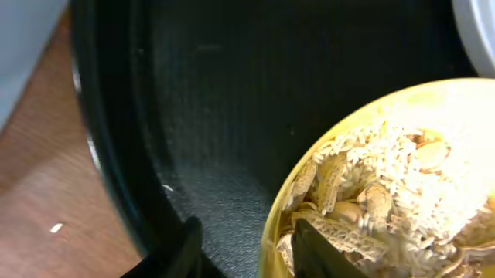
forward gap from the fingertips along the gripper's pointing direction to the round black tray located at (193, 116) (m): 0.046
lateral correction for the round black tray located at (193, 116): left
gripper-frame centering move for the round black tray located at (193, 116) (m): left 0.026 / up 0.029
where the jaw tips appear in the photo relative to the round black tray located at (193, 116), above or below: below
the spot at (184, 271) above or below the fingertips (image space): below
